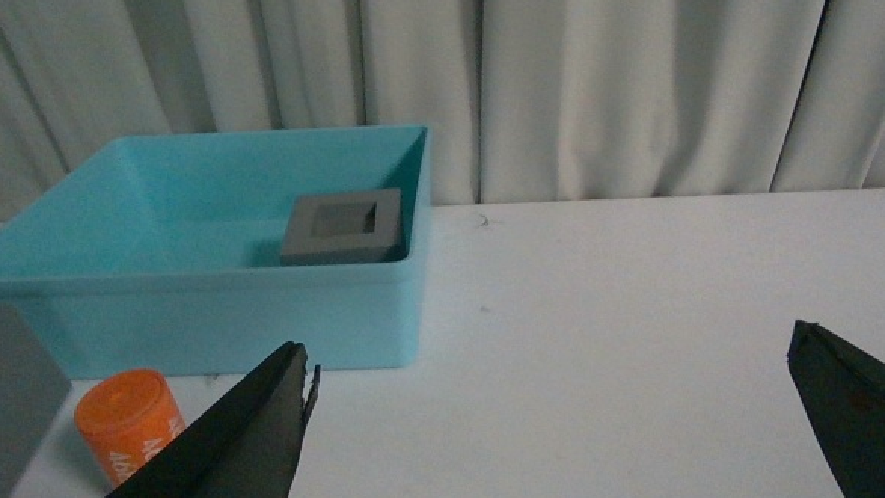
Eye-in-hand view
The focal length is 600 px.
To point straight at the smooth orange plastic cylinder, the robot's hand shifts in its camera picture down.
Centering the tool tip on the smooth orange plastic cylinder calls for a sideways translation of 19 centimetres to the left.
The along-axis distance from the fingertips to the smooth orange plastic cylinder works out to 14 centimetres.
